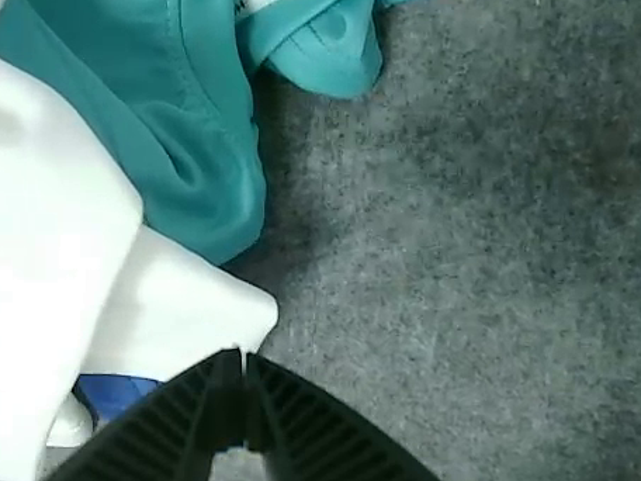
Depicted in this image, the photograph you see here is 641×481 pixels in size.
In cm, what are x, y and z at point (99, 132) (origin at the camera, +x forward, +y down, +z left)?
(17.6, -3.0, 6.2)

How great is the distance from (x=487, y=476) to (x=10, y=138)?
195mm

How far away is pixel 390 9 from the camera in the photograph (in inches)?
9.03

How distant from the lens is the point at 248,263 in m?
0.239

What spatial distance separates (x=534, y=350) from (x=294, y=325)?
8.7cm

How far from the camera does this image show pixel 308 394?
0.112 metres

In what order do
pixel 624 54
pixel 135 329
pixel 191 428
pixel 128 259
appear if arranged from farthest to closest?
pixel 624 54
pixel 135 329
pixel 128 259
pixel 191 428

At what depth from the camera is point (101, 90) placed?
179 mm

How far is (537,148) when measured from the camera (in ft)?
0.745

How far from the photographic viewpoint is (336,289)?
237 mm

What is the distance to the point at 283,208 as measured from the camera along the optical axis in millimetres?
237

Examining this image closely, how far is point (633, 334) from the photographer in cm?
22.7

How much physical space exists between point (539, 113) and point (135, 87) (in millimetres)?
136

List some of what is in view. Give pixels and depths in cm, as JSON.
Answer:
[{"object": "teal shirt", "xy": [149, 76], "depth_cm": 19.4}]

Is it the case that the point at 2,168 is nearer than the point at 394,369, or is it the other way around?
the point at 2,168

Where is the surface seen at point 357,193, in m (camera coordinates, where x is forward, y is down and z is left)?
(0.234, -0.017, -0.014)

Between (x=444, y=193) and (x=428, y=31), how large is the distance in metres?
0.057

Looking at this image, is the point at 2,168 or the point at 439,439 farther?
the point at 439,439
